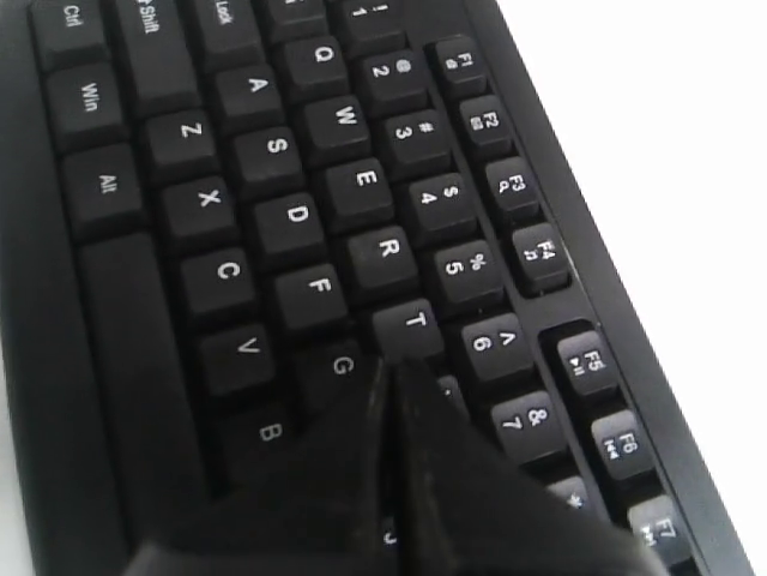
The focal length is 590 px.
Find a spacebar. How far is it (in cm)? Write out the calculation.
Pixel: (161, 477)
Edges: (103, 395), (182, 378)
Apparent size = sqrt((182 - 103)^2 + (395 - 378)^2) = 81 px
Actual size ≈ 1.7 cm
Depth = focal length * actual size / apparent size = 590 * 1.7 / 81 = 12.4 cm
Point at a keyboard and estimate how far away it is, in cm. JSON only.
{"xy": [261, 195], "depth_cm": 14.3}
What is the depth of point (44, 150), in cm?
14.3
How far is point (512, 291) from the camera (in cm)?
14.4
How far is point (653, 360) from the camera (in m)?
0.142
